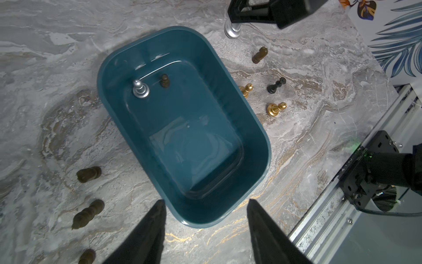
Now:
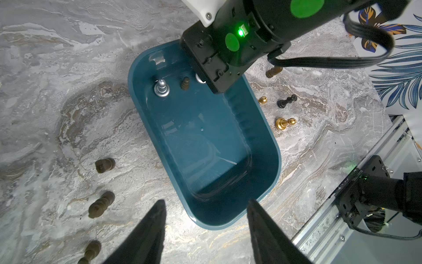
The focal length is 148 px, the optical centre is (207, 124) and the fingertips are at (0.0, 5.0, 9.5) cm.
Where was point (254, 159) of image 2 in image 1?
[245, 150]
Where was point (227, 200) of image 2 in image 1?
[220, 195]
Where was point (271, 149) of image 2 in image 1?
[259, 137]
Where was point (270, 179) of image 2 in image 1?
[262, 168]
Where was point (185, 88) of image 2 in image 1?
[166, 85]
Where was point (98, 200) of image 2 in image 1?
[84, 210]
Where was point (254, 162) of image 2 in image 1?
[245, 153]
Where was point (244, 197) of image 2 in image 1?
[236, 190]
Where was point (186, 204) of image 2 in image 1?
[171, 206]
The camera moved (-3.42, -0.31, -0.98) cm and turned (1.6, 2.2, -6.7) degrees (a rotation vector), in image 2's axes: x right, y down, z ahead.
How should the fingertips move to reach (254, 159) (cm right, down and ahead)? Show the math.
In image 1: (245, 150)
Lens distortion: small
Without the rotation = (245, 150) rotated by (-1.6, -2.2, 6.7) degrees = (236, 158)
Disparity in x = 236 - 254 = -18 px
Pixels from centre = 236 - 207 = 29 px
Depth = (focal length * move right - pixels from centre * move ahead) / disparity = (148 * (-3.42) - 29 * (-0.98)) / (-18) = (-506.16 - (-28.42)) / (-18) = -477.74 / (-18) = 26.5 cm
Right of the camera ≈ 8.4 cm
Down from the camera ≈ 5.8 cm
Offset = (right, down, depth) - fingertips = (8.4, 5.8, 26.5) - (0.0, 5.0, 9.5) = (8.4, 0.8, 17.0) cm
Between the fingers? no
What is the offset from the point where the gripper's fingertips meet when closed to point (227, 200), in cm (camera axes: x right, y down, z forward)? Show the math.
In image 1: (220, 195)
Lens distortion: small
Without the rotation = (220, 195) rotated by (-1.6, -2.2, 6.7) degrees = (206, 201)
Disparity in x = 206 - 227 = -21 px
Pixels from centre = 206 - 207 = -1 px
Depth = (focal length * move right - pixels from centre * move ahead) / disparity = (148 * (-3.42) - (-1) * (-0.98)) / (-21) = (-506.16 - 0.98) / (-21) = -507.14 / (-21) = 24.1 cm
Right of the camera ≈ 3.1 cm
Down from the camera ≈ 11.5 cm
Offset = (right, down, depth) - fingertips = (3.1, 11.5, 24.1) - (0.0, 5.0, 9.5) = (3.1, 6.5, 14.6) cm
Between the fingers? no
